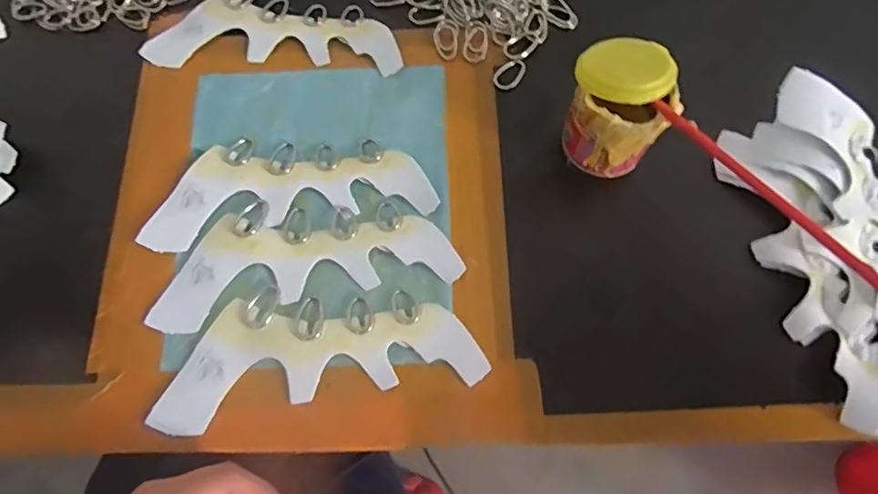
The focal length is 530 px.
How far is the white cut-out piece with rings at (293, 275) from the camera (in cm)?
39.5
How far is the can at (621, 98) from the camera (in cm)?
40.2
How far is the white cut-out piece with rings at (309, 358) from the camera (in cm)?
36.9
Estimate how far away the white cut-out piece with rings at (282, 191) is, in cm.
41.5
